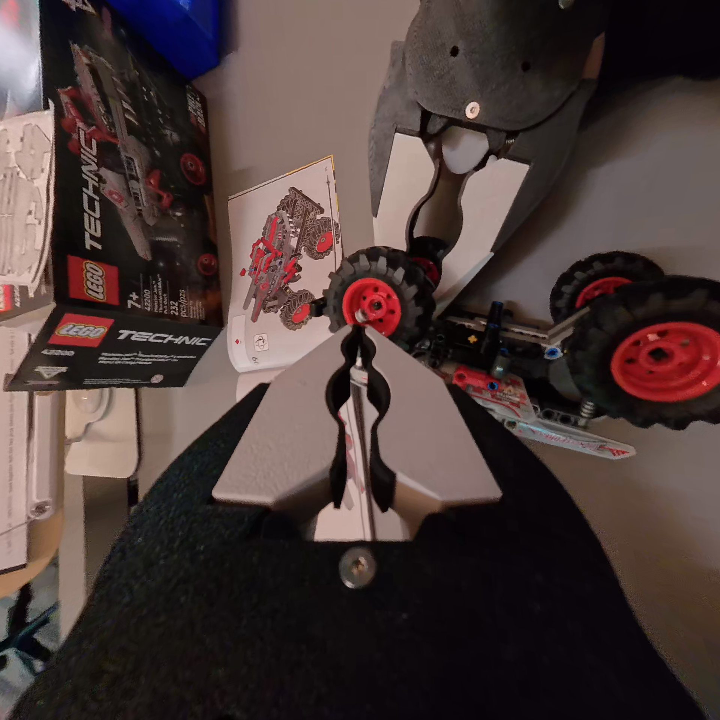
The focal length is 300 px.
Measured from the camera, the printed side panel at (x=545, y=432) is one hundred seventy millimetres away.
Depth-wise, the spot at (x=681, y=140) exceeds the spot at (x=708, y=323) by ninety-two millimetres.
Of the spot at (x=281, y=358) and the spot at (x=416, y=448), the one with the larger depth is the spot at (x=281, y=358).
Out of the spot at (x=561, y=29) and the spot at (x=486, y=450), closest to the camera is the spot at (x=486, y=450).
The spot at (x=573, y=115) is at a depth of one hundred twenty-nine millimetres.
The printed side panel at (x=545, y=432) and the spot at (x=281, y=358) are two hundred sixteen millimetres apart.
